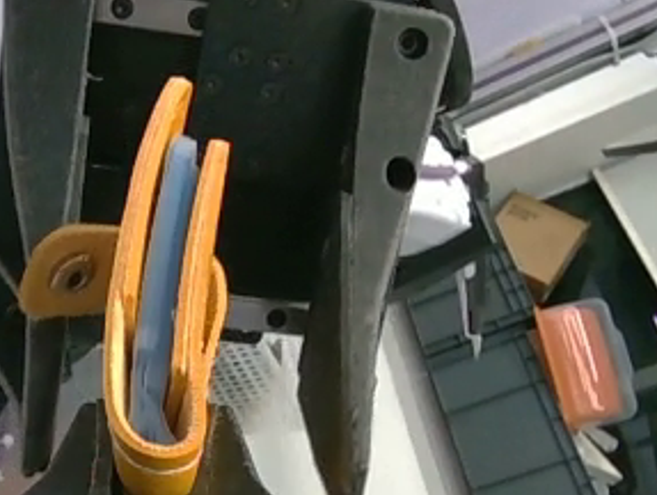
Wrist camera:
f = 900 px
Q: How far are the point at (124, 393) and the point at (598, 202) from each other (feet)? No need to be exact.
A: 11 feet
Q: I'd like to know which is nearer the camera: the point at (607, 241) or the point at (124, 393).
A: the point at (124, 393)
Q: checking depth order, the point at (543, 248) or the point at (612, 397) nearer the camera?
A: the point at (612, 397)
